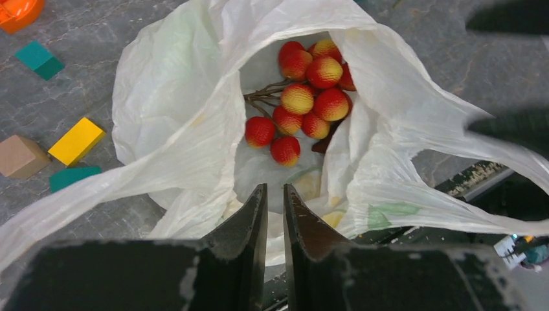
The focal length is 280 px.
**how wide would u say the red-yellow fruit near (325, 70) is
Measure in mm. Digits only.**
36

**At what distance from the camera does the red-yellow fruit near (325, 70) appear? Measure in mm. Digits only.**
301

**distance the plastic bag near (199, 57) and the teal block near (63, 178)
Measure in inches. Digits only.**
7.2

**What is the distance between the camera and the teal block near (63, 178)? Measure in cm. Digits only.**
28.0

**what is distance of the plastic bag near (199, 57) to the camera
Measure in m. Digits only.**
0.269

